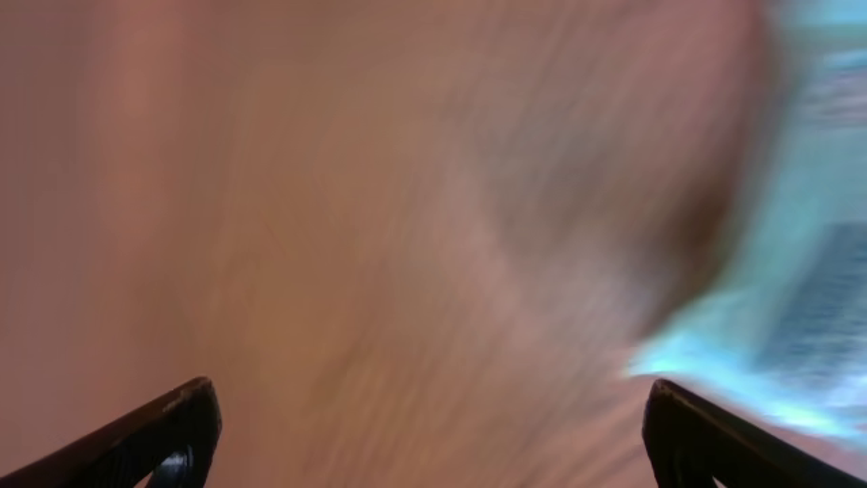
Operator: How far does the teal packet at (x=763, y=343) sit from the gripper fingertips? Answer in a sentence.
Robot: Right now, the teal packet at (x=763, y=343) is 129mm from the gripper tips.
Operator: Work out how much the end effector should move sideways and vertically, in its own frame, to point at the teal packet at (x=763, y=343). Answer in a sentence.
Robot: The in-plane displacement from the gripper axis to the teal packet at (x=763, y=343) amounts to 116mm right and 24mm down.
